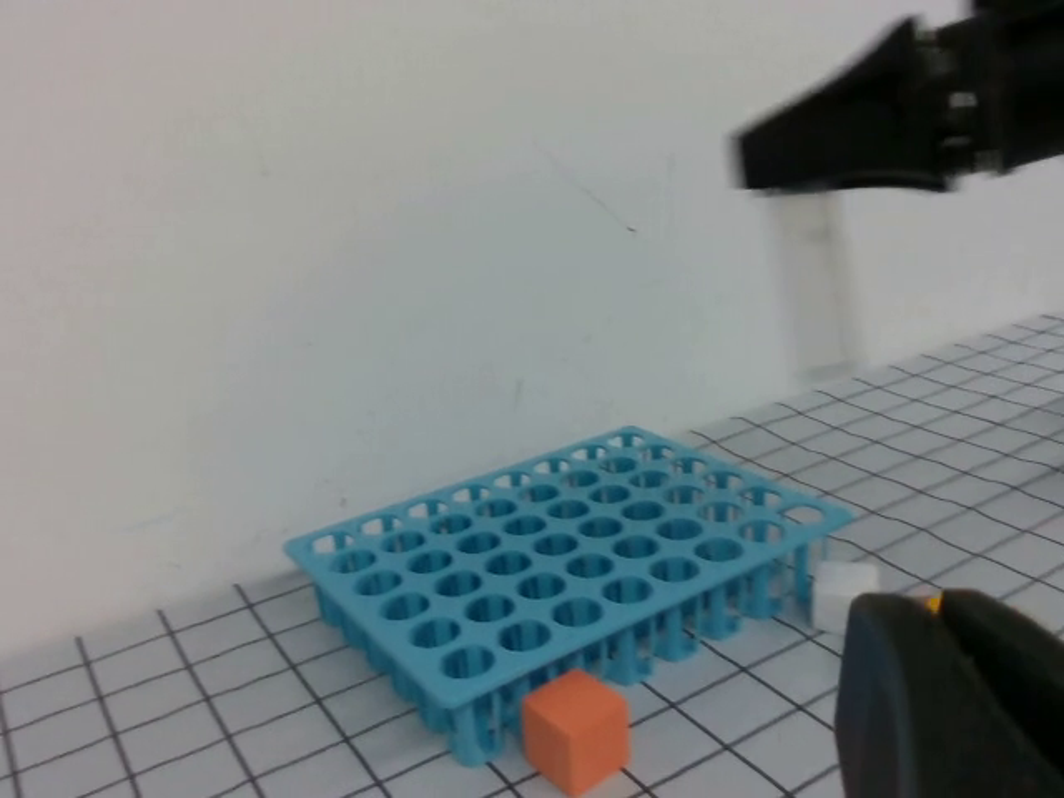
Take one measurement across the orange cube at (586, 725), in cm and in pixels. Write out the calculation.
Physical size: about 5.3 cm
Endpoints: (528, 759), (626, 703)
Size in pixels = sqrt((626 - 528)^2 + (759 - 703)^2) = 113 px
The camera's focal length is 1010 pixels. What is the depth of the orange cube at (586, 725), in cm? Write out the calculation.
Depth = focal length * physical size / size in pixels = 1010 * 5.3 / 113 = 47.4 cm
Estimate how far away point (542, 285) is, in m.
0.732
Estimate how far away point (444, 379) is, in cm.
70.9
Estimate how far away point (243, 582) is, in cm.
66.2
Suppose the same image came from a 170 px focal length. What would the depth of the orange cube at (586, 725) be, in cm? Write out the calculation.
Depth = focal length * physical size / size in pixels = 170 * 5.3 / 113 = 8.0 cm
